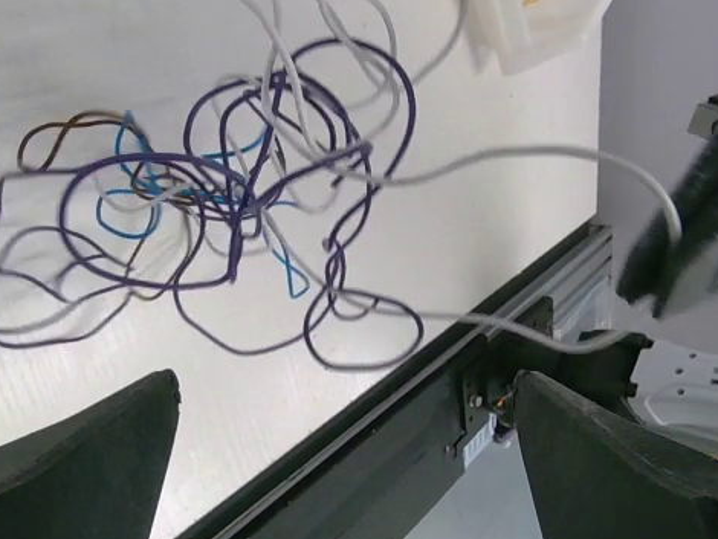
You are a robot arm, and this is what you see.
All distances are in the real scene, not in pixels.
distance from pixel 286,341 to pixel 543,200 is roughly 38.3cm
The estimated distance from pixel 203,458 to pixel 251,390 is 5.0cm.
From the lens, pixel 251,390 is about 37.3cm away.
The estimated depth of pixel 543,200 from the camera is 65.7cm.
